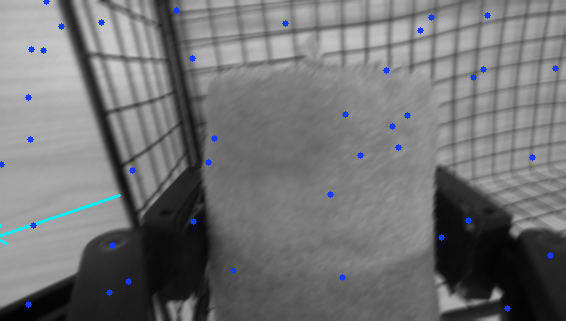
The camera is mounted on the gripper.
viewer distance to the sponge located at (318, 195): 6.3 centimetres
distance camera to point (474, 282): 7.1 centimetres
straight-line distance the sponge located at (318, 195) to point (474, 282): 4.5 centimetres
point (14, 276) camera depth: 16.2 centimetres
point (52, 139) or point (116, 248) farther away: Point (52, 139)
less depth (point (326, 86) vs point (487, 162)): Point (326, 86)
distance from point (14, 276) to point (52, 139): 8.4 centimetres
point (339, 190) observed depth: 6.3 centimetres
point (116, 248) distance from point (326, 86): 5.6 centimetres
